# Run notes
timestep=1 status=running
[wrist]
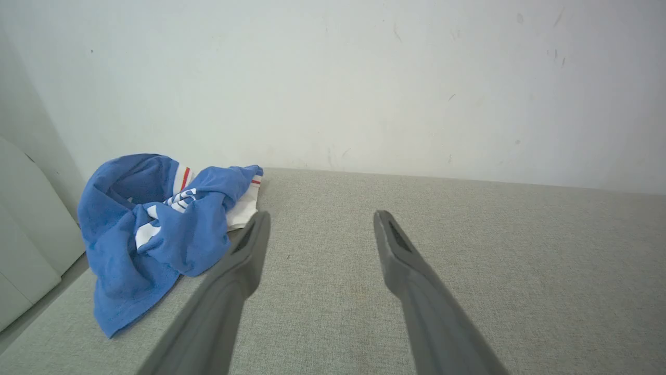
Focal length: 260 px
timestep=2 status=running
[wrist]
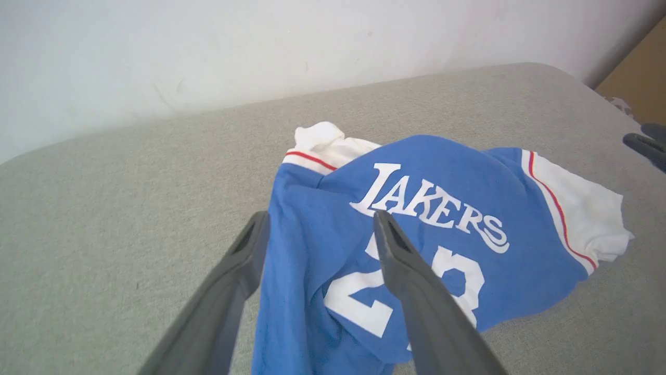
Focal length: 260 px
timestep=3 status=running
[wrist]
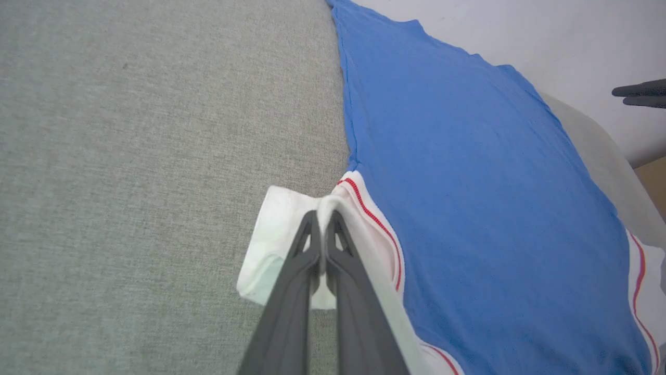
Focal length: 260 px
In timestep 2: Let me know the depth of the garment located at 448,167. Depth: 24.7cm.
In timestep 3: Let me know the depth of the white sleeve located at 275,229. It's roughly 14.3cm from the lens.
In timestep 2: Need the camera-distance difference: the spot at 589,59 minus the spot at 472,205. About 46.8cm.
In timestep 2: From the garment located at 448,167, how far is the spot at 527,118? About 26.4cm apart.
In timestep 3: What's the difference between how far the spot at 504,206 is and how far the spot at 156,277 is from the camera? My estimate is 10.4cm.
